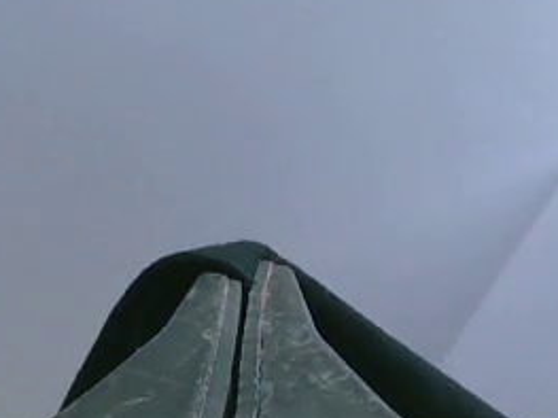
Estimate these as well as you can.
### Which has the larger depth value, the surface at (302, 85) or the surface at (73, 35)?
the surface at (302, 85)

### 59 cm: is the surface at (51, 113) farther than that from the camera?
Yes

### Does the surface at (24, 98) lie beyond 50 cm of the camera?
Yes

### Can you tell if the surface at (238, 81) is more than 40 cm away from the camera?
Yes

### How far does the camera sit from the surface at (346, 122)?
Looks like 104.8 cm.

